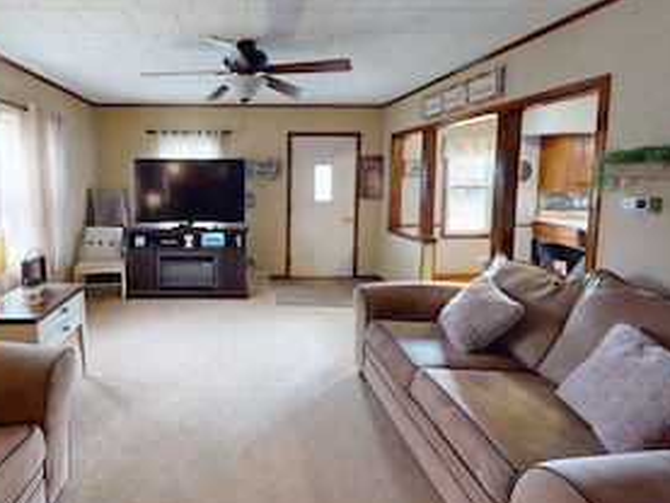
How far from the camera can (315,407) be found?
2790 millimetres

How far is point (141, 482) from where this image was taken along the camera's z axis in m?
2.01

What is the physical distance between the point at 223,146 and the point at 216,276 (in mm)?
1566

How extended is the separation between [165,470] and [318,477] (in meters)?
0.70

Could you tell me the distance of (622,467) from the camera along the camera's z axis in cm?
149

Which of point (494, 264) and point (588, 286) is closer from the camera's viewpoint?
point (588, 286)

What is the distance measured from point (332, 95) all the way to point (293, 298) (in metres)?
2.19

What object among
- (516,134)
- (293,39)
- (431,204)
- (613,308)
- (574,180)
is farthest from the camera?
(574,180)

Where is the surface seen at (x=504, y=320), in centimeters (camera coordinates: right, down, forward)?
(77, 31, 264)

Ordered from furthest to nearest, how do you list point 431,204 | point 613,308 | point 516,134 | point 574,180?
point 574,180
point 431,204
point 516,134
point 613,308

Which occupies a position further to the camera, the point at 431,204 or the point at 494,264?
the point at 431,204

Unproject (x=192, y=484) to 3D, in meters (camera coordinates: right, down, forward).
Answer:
(-0.69, 1.02, 2.04)

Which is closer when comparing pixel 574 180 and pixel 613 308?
pixel 613 308

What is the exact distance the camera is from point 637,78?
2446 millimetres

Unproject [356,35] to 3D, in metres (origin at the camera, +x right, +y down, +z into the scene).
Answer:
(0.07, -1.41, 2.83)

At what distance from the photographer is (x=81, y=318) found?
2.77 m

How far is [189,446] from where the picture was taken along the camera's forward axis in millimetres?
2289

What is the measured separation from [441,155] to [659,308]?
2955mm

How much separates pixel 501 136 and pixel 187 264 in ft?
10.3

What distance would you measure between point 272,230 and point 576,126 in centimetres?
345

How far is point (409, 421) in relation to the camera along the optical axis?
2417 mm

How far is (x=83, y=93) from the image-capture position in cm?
407

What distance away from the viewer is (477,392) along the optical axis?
2200mm
